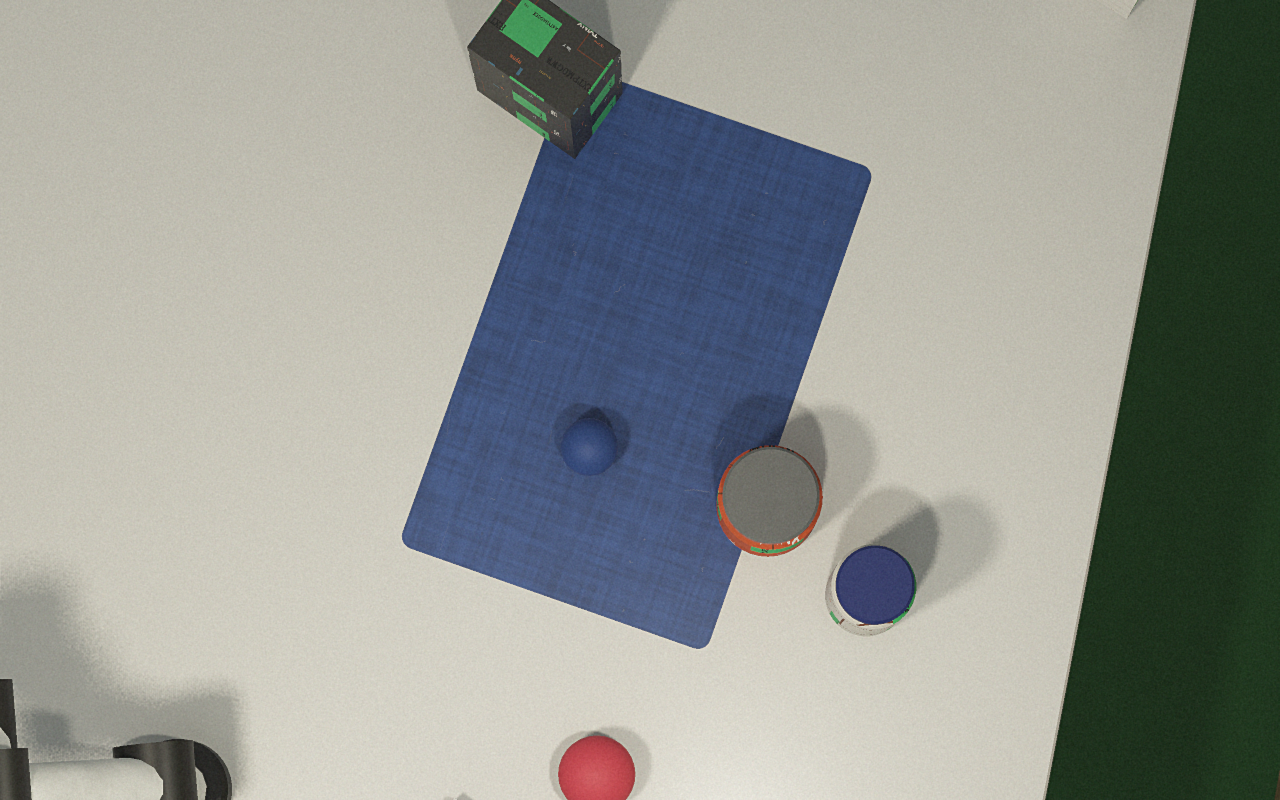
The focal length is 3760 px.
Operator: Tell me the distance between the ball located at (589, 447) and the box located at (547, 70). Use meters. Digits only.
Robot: 0.28
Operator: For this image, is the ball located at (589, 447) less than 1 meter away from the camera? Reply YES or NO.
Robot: NO
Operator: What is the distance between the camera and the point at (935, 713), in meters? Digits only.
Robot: 2.78
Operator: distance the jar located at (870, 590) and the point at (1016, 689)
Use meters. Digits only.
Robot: 0.18
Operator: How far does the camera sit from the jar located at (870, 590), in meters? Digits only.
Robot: 2.66
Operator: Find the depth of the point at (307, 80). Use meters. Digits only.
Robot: 2.83
